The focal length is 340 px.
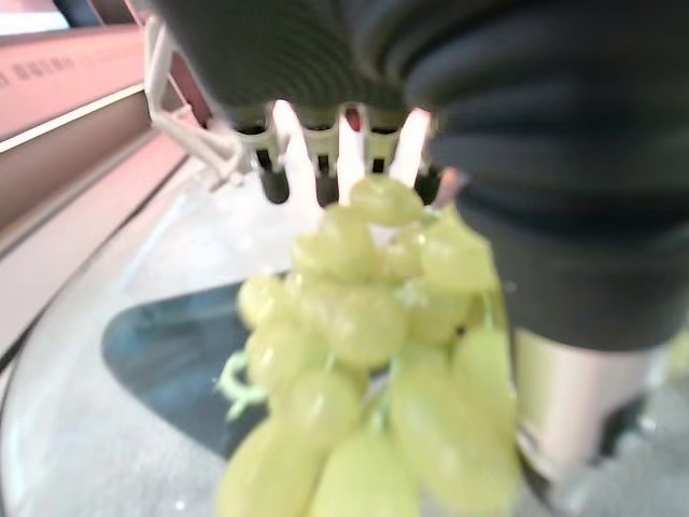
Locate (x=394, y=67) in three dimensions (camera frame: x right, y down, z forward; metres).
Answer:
(0.007, -0.038, 0.061)

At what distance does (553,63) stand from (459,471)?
9.4cm

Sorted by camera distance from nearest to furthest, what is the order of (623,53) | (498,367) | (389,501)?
(623,53)
(389,501)
(498,367)

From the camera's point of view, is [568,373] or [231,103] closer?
[568,373]

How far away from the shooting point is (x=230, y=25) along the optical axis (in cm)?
6.6

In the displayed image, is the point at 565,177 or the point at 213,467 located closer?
the point at 565,177

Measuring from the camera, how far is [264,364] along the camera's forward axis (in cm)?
12.8

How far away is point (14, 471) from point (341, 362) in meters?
0.188

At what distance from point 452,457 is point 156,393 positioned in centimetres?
16.4

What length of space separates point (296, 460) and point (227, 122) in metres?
0.108

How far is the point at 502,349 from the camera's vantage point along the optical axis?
110 millimetres

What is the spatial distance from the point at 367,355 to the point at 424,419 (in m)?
0.026

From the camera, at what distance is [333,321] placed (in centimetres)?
11.5

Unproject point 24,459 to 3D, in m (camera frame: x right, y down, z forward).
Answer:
(-0.172, 0.095, 0.172)

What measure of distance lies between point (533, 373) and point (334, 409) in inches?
2.46

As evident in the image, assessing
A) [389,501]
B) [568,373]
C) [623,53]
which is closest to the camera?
[623,53]

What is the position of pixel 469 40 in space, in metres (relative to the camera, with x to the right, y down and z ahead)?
(0.016, -0.033, 0.047)

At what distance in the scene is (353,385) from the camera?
0.368ft

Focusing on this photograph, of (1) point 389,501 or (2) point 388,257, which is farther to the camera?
(2) point 388,257

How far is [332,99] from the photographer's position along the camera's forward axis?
0.087m

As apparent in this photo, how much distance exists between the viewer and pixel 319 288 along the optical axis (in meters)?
0.126

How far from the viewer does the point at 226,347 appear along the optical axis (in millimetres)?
198

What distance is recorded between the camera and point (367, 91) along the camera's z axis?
0.084 meters
